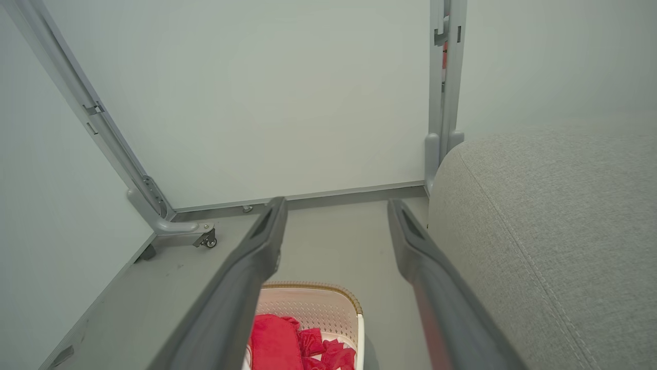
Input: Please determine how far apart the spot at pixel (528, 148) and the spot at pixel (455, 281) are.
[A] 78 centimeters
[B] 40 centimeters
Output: B
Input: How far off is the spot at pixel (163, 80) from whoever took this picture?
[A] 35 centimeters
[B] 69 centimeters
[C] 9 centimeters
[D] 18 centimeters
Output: B
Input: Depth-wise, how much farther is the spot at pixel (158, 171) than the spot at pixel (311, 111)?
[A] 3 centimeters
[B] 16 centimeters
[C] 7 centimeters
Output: B
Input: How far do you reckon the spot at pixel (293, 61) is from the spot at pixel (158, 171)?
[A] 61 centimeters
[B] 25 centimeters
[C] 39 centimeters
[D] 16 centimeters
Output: A
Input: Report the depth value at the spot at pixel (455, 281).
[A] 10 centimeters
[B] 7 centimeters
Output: B
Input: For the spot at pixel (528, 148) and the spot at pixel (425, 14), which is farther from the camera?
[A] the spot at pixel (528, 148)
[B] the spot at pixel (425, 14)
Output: B
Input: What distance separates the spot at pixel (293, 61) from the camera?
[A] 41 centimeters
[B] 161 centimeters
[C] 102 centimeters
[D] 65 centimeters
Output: D
